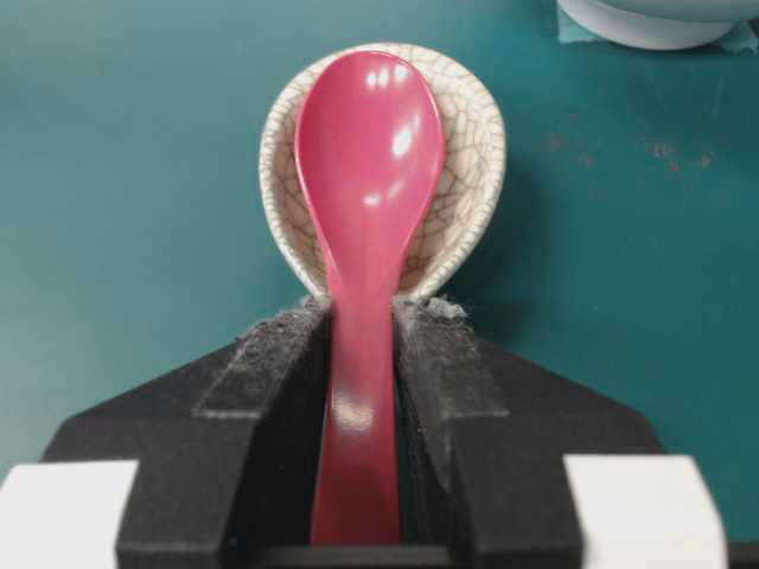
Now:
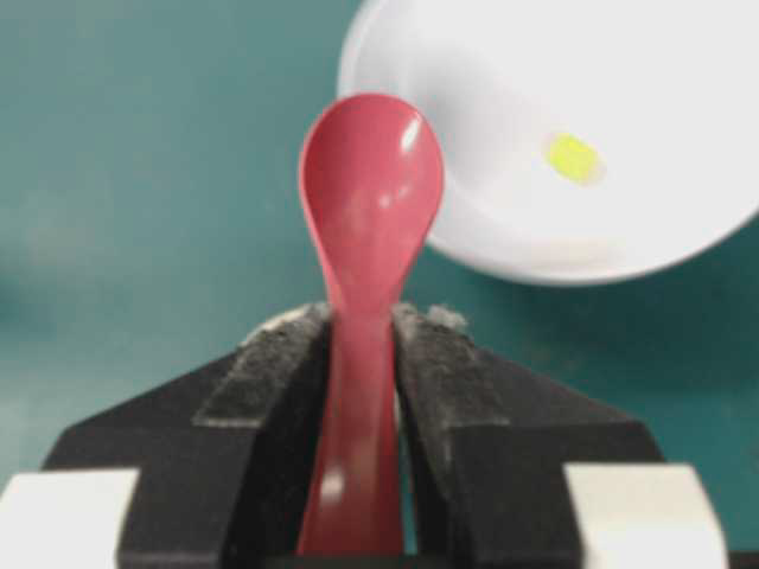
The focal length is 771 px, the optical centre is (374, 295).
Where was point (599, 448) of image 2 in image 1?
on the gripper
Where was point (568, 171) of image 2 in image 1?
out of view
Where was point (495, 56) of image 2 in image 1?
out of view
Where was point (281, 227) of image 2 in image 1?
[339, 21]
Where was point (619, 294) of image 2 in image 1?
[751, 98]
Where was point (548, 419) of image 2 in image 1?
on the gripper
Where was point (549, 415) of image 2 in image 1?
on the gripper
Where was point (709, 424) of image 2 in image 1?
out of view
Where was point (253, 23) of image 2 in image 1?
out of view
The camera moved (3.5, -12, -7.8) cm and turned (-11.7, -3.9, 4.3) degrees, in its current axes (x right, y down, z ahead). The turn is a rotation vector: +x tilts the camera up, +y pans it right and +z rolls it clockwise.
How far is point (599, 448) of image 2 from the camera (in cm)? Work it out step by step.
Same point in image 1: it moves with the camera, so can't triangulate
Estimated depth ≈ 8.5 cm
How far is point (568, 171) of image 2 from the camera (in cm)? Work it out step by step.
Same point in image 1: out of view, so can't triangulate
Estimated depth ≈ 29.4 cm
